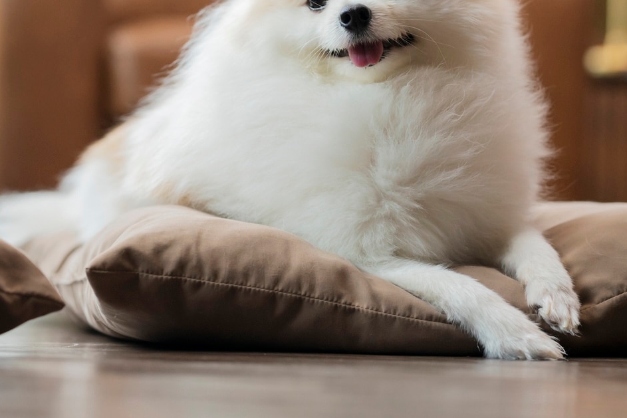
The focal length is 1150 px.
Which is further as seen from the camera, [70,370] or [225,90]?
[225,90]

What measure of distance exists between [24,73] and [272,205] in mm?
1569

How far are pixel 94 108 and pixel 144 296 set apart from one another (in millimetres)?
1715

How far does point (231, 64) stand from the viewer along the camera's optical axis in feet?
4.26

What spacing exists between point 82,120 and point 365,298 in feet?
5.64

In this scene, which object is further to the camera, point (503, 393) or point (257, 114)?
point (257, 114)

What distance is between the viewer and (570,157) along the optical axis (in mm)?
2799

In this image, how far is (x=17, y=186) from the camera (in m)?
2.65

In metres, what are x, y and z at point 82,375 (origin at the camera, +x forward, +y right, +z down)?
(0.93, -0.19, 0.14)

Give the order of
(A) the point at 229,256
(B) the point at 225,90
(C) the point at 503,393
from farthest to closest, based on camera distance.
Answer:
(B) the point at 225,90
(A) the point at 229,256
(C) the point at 503,393

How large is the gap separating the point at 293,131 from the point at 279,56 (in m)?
0.11

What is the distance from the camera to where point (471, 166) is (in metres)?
1.21

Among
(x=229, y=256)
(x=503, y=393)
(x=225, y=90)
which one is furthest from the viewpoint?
(x=225, y=90)

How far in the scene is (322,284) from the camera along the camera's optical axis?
1.10m

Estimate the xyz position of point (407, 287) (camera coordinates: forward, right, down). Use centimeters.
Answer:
(114, 9, 8)

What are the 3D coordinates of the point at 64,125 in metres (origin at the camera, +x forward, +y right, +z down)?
(2.67, -0.59, -0.20)

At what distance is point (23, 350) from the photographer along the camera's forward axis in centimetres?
112

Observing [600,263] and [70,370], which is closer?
[70,370]

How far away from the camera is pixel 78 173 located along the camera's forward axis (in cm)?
161

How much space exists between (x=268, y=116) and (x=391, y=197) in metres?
0.16

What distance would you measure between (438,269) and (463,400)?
13.0 inches

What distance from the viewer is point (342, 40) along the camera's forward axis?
3.96 ft

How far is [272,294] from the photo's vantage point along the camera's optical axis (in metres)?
1.09
